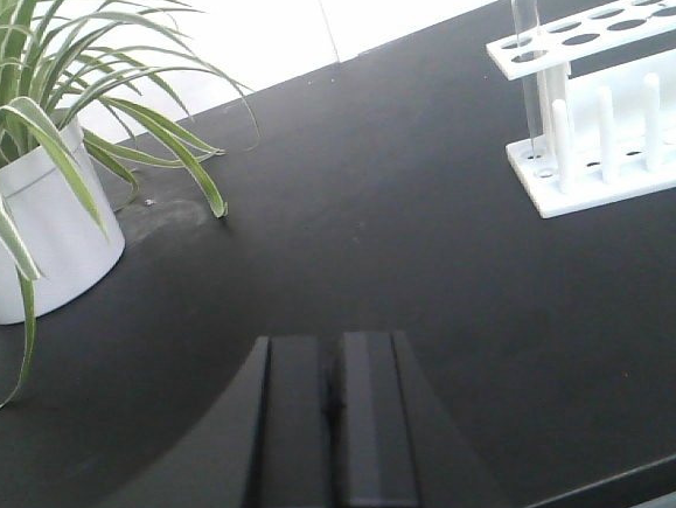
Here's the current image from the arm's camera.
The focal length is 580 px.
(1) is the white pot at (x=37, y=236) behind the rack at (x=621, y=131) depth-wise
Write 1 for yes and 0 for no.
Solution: 1
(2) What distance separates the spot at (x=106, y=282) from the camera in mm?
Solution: 507
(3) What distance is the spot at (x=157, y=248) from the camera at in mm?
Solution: 532
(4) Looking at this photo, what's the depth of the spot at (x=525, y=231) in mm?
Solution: 382
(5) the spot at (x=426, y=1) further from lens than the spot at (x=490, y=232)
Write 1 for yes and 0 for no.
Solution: 1
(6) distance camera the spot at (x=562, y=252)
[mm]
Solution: 354
